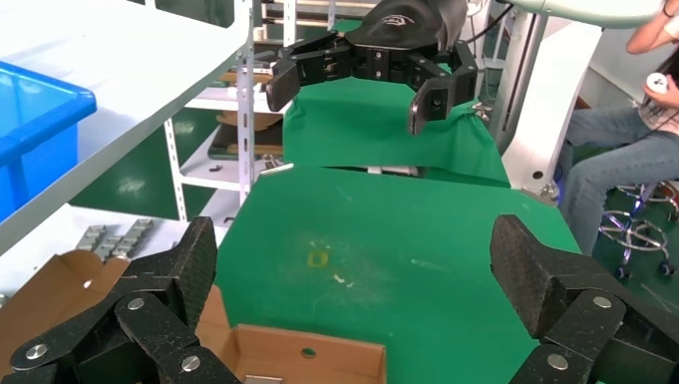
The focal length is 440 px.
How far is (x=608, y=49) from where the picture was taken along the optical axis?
2921 millimetres

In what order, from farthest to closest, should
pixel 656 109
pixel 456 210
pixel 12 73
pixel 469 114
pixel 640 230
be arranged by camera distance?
pixel 640 230
pixel 656 109
pixel 469 114
pixel 456 210
pixel 12 73

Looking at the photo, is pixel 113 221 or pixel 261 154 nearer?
pixel 113 221

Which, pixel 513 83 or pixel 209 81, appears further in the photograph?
pixel 513 83

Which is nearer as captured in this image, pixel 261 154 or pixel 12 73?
pixel 12 73

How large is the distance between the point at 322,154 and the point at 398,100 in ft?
0.97

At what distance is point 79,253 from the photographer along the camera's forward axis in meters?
0.48

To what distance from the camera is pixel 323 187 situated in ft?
2.84

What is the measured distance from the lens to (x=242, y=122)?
0.81 metres

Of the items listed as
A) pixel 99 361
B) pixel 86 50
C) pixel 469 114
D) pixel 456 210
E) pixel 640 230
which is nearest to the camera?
pixel 99 361

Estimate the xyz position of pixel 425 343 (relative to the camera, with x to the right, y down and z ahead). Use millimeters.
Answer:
(111, 199, 568)

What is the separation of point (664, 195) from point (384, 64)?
2699mm

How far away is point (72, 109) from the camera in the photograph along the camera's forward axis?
0.32 meters

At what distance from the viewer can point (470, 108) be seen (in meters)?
1.30

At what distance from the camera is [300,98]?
132.8 centimetres

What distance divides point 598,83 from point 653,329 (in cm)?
340.9

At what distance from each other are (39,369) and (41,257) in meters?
0.88

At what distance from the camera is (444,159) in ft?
4.63

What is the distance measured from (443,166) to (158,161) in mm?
1592

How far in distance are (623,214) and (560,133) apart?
0.75 meters

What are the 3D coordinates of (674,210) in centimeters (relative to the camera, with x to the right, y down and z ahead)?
(175.2, 10.0, 232.4)

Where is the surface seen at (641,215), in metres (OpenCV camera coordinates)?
(1.594, 0.127, 2.338)

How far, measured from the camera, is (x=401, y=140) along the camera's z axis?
138.4 centimetres
